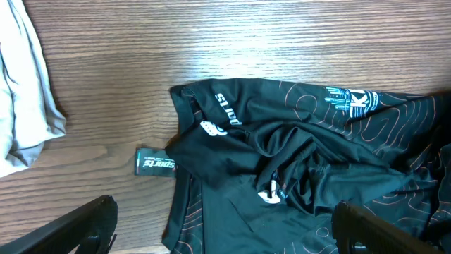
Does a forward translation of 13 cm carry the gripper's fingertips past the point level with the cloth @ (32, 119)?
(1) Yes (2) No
(1)
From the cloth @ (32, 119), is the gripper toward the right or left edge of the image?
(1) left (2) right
(2)
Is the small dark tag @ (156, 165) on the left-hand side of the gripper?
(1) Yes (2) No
(1)
